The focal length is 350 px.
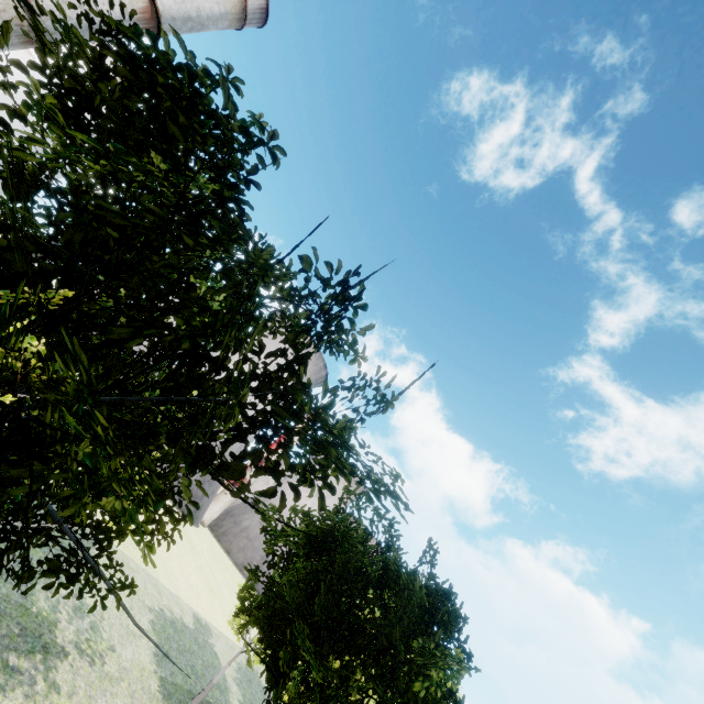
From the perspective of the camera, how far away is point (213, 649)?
80.5ft

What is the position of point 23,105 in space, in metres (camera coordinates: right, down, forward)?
(-3.26, -2.45, 3.49)

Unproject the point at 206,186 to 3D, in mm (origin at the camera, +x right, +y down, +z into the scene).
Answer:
(-1477, -1677, 3566)

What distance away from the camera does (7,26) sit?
341 centimetres

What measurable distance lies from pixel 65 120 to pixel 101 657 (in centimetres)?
1649

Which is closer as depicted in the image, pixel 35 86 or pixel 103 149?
pixel 103 149

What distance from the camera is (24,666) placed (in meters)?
8.96

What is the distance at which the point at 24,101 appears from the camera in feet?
11.4

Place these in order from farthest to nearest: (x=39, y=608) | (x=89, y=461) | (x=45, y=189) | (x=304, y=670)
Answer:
1. (x=39, y=608)
2. (x=304, y=670)
3. (x=45, y=189)
4. (x=89, y=461)

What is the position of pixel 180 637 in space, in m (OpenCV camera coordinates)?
(-9.92, 16.55, 20.41)

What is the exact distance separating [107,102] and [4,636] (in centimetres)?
1316

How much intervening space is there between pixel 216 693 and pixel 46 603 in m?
13.3

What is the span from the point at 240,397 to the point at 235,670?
33969 mm

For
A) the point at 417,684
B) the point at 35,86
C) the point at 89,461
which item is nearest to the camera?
the point at 89,461

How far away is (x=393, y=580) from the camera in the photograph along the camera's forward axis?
1362 cm

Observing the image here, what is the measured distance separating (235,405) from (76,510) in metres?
2.58

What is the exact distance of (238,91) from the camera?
3447mm

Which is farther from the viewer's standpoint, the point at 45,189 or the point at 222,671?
the point at 222,671

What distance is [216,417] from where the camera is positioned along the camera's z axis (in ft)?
8.08

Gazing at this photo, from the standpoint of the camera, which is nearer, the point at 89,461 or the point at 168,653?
the point at 89,461

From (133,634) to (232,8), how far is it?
188ft

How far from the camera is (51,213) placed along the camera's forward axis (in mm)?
4840

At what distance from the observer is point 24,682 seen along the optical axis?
28.2ft
